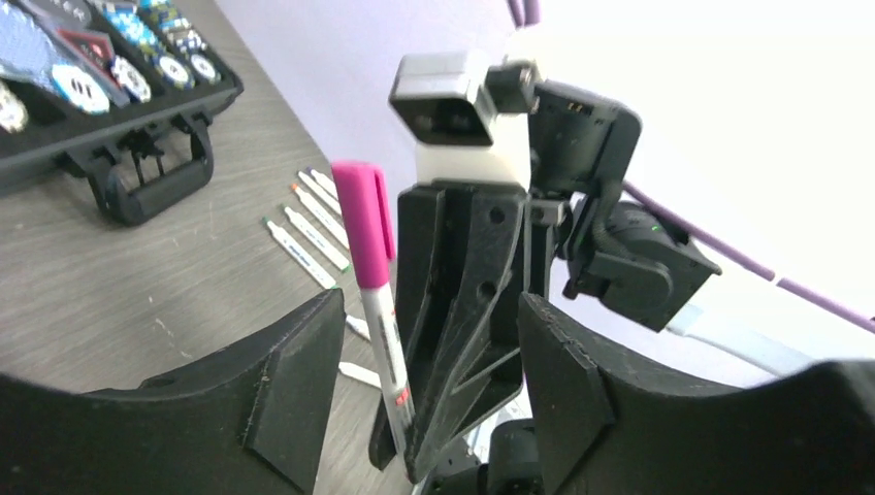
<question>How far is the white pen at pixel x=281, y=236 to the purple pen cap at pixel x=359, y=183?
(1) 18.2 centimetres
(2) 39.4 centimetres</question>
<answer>2</answer>
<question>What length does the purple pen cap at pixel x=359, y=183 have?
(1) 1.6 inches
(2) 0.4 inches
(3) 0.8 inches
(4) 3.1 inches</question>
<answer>1</answer>
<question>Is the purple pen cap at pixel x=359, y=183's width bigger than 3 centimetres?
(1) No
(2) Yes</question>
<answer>1</answer>
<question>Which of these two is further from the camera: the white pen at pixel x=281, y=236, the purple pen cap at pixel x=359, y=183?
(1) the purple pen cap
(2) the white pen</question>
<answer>2</answer>
